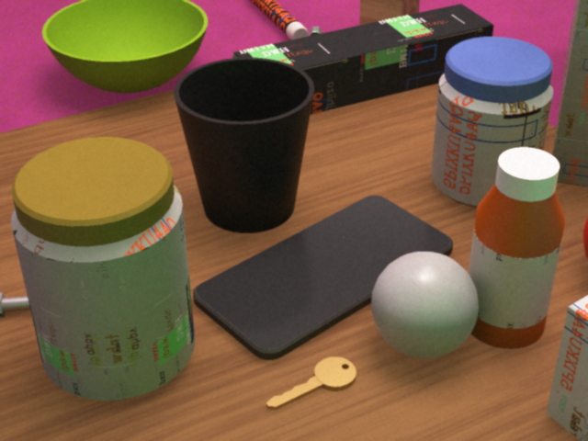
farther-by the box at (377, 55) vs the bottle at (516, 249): 246mm
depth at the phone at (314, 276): 564mm
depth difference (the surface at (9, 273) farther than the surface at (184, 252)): 103mm
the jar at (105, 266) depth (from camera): 439mm
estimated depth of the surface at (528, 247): 484mm
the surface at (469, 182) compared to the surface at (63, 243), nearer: the surface at (63, 243)
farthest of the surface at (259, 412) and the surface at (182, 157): the surface at (182, 157)
